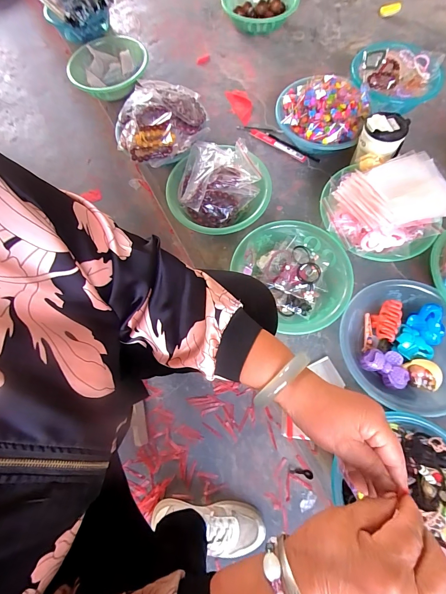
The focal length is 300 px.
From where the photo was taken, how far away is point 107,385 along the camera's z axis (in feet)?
0.93

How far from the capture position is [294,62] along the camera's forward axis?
0.86 meters

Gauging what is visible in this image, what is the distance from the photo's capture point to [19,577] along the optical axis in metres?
0.22

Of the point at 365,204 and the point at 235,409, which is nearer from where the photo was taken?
the point at 365,204

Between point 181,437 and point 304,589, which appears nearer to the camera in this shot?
point 304,589

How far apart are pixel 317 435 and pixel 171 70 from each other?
112.1 cm

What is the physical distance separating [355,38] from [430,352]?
39.00 inches

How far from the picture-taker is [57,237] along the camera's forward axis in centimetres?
21.6

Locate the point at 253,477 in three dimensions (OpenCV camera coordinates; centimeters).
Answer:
(7.1, 42.2, 72.0)

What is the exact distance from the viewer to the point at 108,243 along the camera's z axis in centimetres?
27.9

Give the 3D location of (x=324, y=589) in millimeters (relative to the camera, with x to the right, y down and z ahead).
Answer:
(68, 196, 211)

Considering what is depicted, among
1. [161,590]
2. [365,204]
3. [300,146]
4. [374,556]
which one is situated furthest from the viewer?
[300,146]

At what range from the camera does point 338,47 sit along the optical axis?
0.92 meters

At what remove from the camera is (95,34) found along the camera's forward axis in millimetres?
1039

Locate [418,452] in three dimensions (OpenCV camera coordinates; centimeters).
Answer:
(30.4, 24.2, 48.7)

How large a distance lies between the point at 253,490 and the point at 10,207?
75.0 centimetres

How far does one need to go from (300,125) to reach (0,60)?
1561 mm

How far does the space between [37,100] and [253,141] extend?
107.0 centimetres

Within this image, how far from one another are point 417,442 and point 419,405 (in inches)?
2.48

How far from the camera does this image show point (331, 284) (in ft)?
2.11

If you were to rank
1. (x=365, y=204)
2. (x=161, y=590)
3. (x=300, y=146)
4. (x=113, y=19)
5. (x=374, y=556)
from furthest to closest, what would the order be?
1. (x=113, y=19)
2. (x=300, y=146)
3. (x=365, y=204)
4. (x=161, y=590)
5. (x=374, y=556)

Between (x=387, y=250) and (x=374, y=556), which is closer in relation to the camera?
(x=374, y=556)

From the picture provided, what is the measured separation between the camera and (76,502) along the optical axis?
22.9cm
